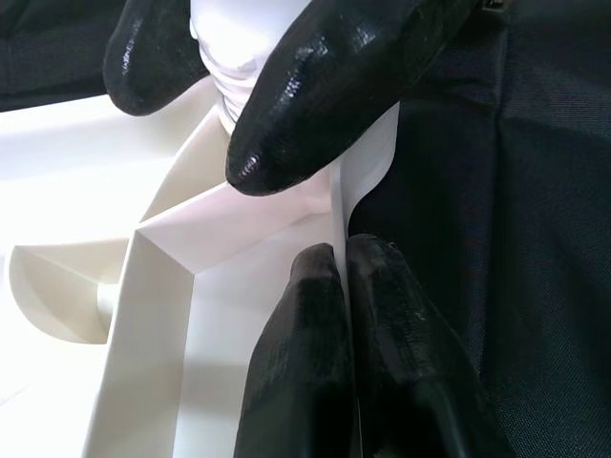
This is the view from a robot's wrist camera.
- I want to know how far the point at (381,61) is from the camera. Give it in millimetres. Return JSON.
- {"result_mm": 62}
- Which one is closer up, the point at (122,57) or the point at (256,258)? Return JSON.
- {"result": "point at (122,57)"}
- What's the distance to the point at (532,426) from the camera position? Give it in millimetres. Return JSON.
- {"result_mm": 104}
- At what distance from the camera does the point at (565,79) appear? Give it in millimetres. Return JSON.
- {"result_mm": 156}
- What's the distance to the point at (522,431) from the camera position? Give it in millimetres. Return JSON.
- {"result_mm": 104}
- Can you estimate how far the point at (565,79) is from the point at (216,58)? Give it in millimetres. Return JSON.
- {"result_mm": 145}
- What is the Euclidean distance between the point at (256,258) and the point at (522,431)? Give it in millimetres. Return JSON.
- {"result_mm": 98}
